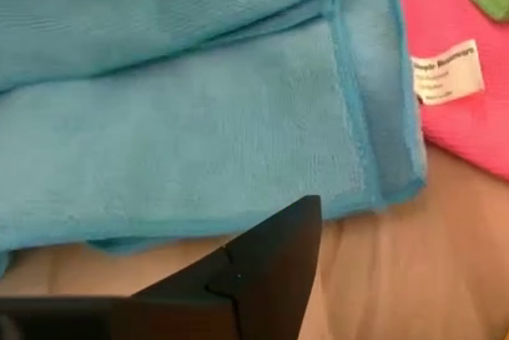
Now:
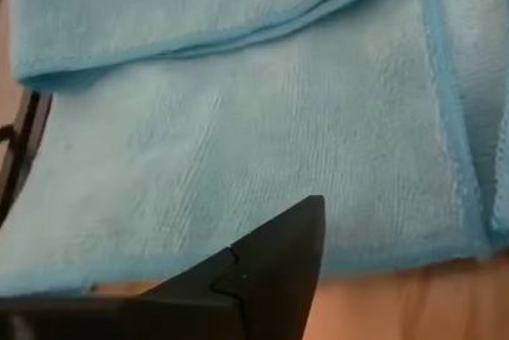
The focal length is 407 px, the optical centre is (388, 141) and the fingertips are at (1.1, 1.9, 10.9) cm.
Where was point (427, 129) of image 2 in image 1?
[336, 119]
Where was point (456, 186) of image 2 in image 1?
[359, 159]
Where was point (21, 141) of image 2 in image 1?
out of view
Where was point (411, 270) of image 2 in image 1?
[326, 223]
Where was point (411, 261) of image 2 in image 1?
[326, 216]
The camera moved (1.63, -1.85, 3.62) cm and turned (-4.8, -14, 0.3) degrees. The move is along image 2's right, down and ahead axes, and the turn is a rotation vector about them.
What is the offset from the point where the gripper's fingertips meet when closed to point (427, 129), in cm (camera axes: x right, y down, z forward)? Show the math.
Match in image 1: (336, 119)
Lens distortion: small
Corrected for the turn = (336, 119) rotated by (4.8, 14, -0.3) degrees = (436, 84)
Disparity in y = 84 - 129 = -45 px
Pixels from centre = 84 - 141 = -57 px
Depth = (focal length × move down - pixels from centre × move ahead) / disparity = (407 × (-1.85) - (-57) × 3.62) / (-45) = (-752.95 - (-206.34)) / (-45) = -546.61 / (-45) = 12.1 cm
Right of the camera = (x - centre x) × depth / focal length = (427 - 388) × 12.1 / 407 = 1.2 cm
Down from the camera = (y - centre y) × depth / focal length = (129 - 141) × 12.1 / 407 = -0.4 cm
From the fingertips = (right, down, depth) - fingertips = (1.2, -0.4, 12.1) - (1.1, 1.9, 10.9) = (0.1, -2.3, 1.2) cm
Between the fingers? no
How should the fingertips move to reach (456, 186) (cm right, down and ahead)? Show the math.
Match in image 1: (359, 159)
Lens distortion: small
Corrected for the turn = (359, 159) rotated by (4.8, 14, -0.3) degrees = (459, 125)
Disparity in y = 125 - 186 = -61 px
Pixels from centre = 125 - 141 = -16 px
Depth = (focal length × move down - pixels from centre × move ahead) / disparity = (407 × (-1.85) - (-16) × 3.62) / (-61) = (-752.95 - (-57.92)) / (-61) = -695.03 / (-61) = 11.4 cm
Right of the camera = (x - centre x) × depth / focal length = (456 - 388) × 11.4 / 407 = 1.9 cm
Down from the camera = (y - centre y) × depth / focal length = (186 - 141) × 11.4 / 407 = 1.3 cm
From the fingertips = (right, down, depth) - fingertips = (1.9, 1.3, 11.4) - (1.1, 1.9, 10.9) = (0.8, -0.6, 0.5) cm
Between the fingers? maybe
